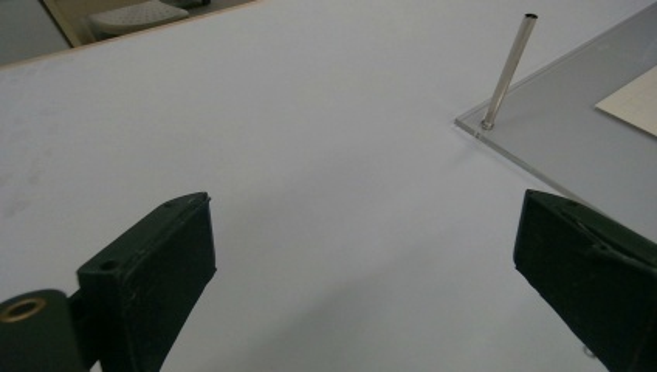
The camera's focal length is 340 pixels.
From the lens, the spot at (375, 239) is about 22.2 cm away.
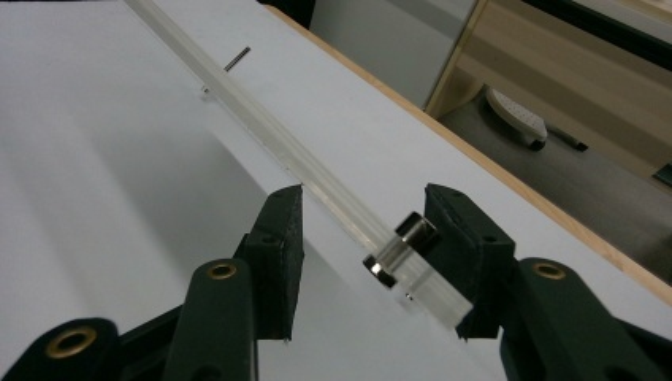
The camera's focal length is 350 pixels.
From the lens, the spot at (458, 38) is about 134.2 cm away.
